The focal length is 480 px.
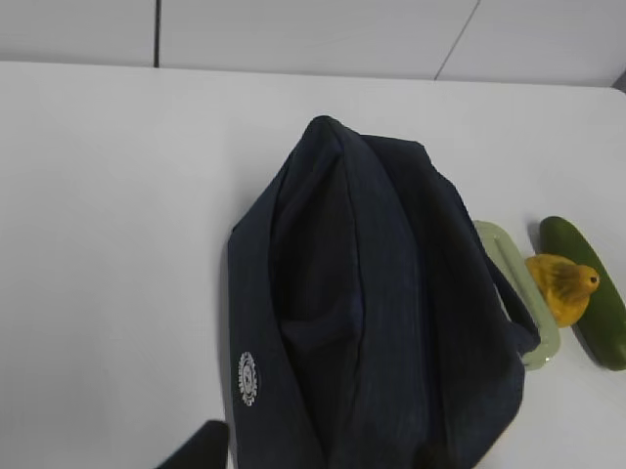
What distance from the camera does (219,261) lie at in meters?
0.446

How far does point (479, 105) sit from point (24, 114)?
1.802 ft

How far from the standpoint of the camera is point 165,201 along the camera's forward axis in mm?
466

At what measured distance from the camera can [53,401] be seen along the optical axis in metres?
0.354

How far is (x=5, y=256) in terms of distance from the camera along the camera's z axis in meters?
0.402

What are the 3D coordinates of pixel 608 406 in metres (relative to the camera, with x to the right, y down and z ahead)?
(0.282, 0.180, 0.462)

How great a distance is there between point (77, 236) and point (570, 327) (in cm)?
48.9

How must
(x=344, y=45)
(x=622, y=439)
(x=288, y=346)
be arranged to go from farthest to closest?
1. (x=344, y=45)
2. (x=622, y=439)
3. (x=288, y=346)

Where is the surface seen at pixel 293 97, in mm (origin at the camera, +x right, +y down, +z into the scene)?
(-23, -149, 588)

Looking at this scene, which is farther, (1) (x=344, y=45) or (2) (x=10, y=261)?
(1) (x=344, y=45)

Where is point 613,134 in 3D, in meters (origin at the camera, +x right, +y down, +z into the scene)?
(0.435, -0.122, 0.703)

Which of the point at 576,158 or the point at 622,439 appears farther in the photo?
the point at 576,158

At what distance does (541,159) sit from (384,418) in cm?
49.9

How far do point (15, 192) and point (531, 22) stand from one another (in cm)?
65.6

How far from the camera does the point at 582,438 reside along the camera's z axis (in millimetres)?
439

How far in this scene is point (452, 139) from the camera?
0.614m

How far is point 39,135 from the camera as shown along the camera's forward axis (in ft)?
1.548

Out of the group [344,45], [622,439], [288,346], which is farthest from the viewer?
[344,45]

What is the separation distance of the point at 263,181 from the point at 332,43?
23.1 cm

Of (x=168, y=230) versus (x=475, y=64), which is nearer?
(x=168, y=230)

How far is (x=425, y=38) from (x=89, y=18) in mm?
411

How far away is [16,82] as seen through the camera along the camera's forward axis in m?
0.497

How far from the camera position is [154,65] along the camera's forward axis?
561 millimetres
